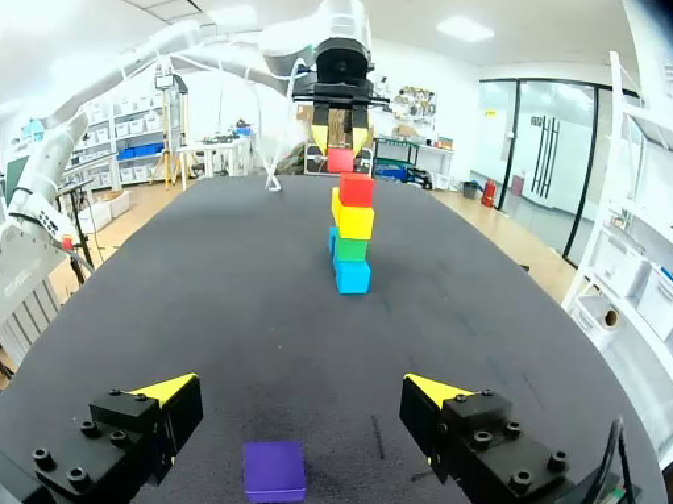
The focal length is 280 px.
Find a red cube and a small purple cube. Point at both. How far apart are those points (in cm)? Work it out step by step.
Red cube: at (357, 186), depth ≈ 26.3 cm
Small purple cube: at (274, 474), depth ≈ 11.1 cm
Difference in the image plane ≈ 20.0 cm
Depth difference = 26.3 − 11.1 = 15.2 cm
Straight-line distance = √(difference in the image plane² + depth difference²) = √(20.0² + 15.2²) = 25.1 cm
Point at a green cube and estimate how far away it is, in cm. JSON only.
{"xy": [348, 250], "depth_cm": 28.9}
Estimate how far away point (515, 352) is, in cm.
22.5
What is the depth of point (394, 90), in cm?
359.7
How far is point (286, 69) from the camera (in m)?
0.366
